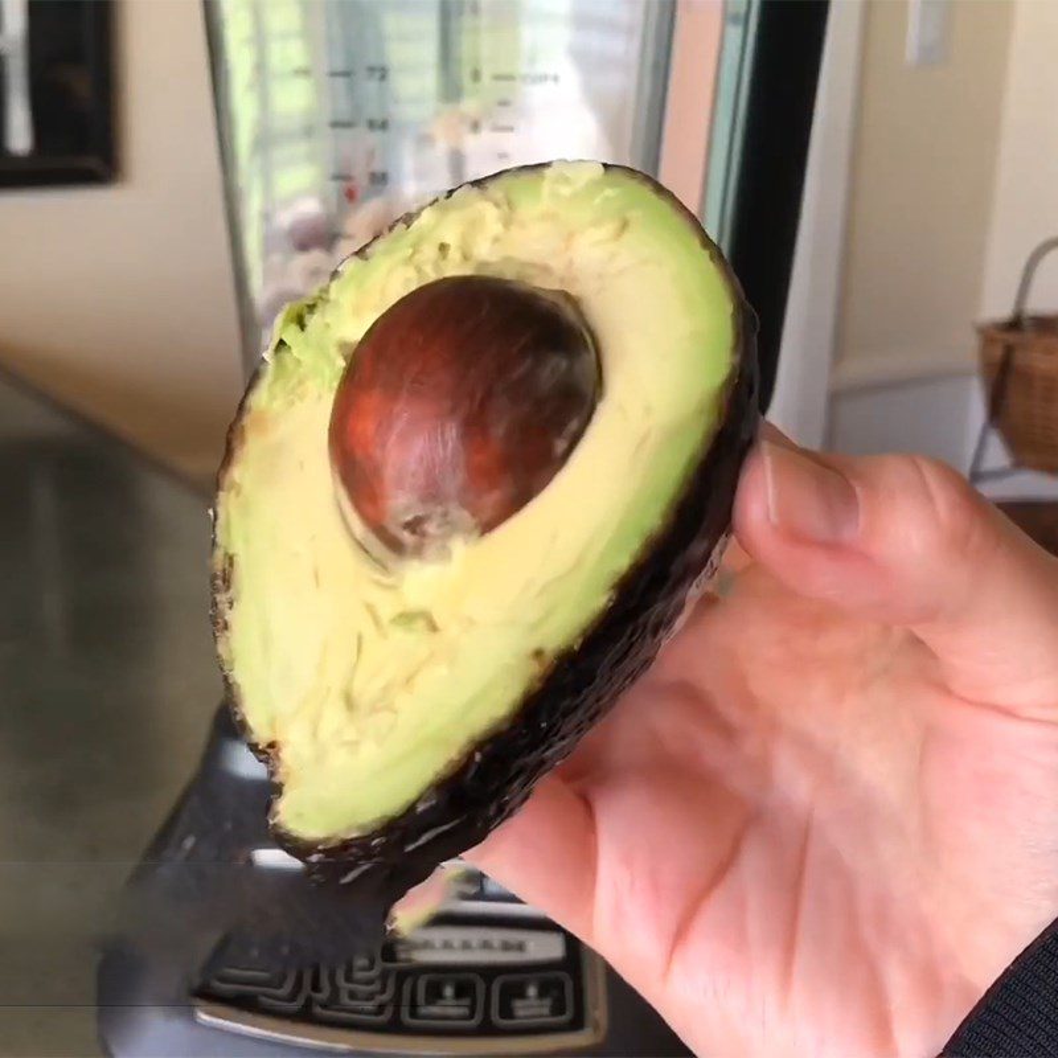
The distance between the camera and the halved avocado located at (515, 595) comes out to 252 mm.
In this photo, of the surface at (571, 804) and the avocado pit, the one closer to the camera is the avocado pit.
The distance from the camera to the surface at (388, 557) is 268 mm.
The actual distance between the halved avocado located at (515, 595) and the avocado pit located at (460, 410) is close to 25 mm.
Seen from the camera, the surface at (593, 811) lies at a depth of 352 mm.
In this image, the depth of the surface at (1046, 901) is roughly 312 mm.
